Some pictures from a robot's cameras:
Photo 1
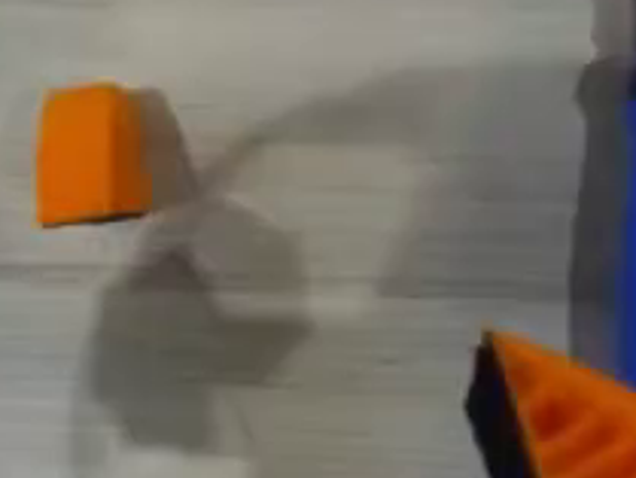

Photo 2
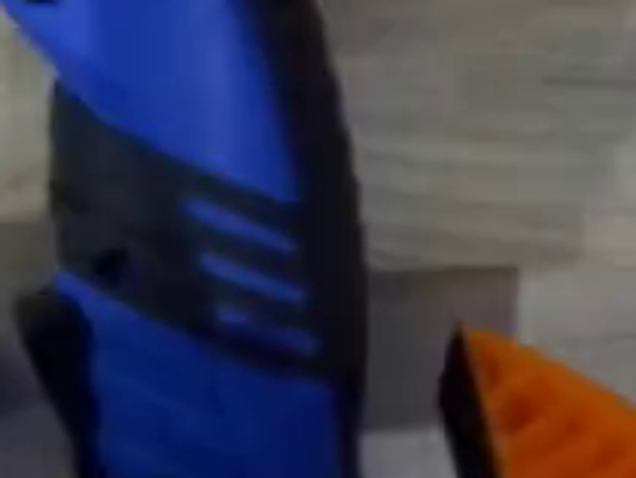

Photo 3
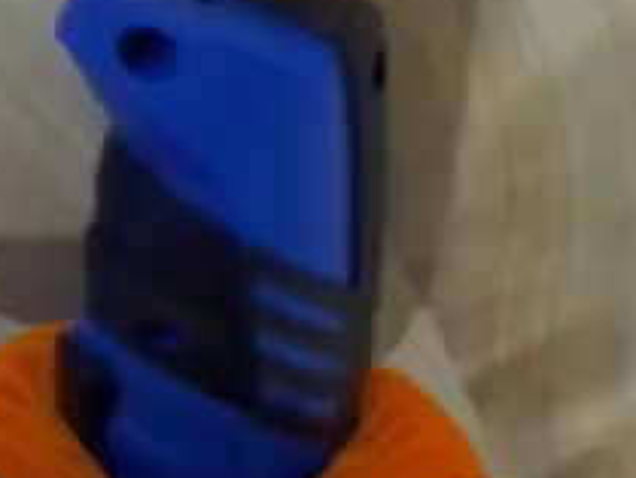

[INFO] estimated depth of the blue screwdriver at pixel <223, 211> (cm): 15.8
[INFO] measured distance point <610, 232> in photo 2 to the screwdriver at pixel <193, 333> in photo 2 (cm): 8.9
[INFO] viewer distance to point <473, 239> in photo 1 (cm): 36.8
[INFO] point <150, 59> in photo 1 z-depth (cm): 36.3
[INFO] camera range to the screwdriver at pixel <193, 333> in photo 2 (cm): 16.3
